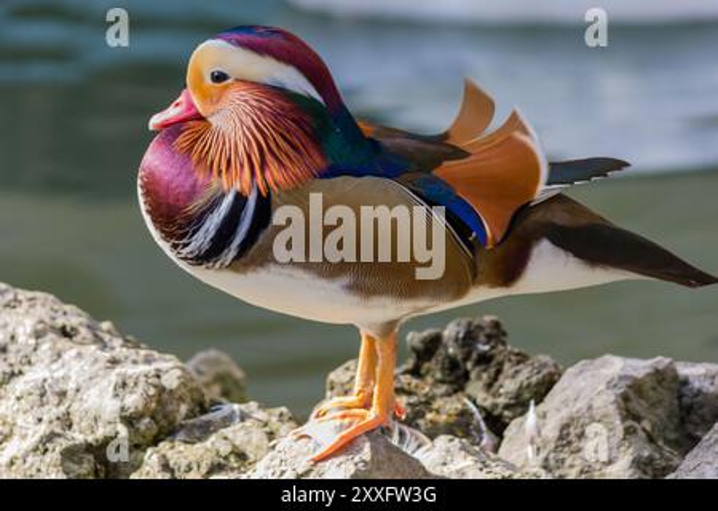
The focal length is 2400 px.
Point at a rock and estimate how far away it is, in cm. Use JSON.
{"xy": [463, 380], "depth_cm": 172.5}
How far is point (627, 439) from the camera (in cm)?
159.6
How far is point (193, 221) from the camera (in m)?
1.460
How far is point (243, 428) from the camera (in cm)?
159.6
